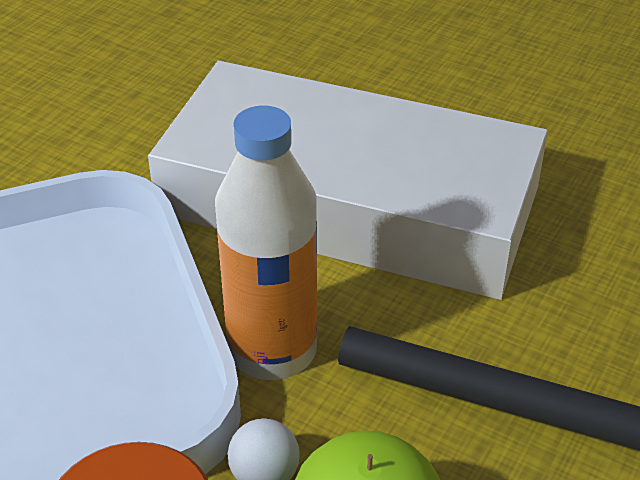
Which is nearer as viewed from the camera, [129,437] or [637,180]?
[129,437]

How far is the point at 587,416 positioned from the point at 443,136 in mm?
227

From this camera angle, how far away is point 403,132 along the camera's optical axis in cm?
76.6

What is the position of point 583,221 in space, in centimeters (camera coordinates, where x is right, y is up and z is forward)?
(18.6, 1.3, 78.1)

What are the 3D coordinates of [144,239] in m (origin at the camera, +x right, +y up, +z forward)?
(-0.121, 0.000, 0.764)

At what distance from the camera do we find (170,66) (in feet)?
3.012

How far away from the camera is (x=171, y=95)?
889mm

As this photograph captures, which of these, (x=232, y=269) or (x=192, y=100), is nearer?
(x=232, y=269)

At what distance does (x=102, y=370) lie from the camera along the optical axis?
68.0cm

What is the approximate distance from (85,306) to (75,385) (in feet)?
0.214

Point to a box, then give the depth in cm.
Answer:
(370,174), 73.4 cm

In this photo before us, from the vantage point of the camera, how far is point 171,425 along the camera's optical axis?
2.132 ft

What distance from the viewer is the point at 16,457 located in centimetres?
63.4

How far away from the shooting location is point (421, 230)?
709mm

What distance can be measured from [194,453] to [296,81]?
1.023ft

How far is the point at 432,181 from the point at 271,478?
23.5cm

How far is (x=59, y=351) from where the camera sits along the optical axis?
69.1cm
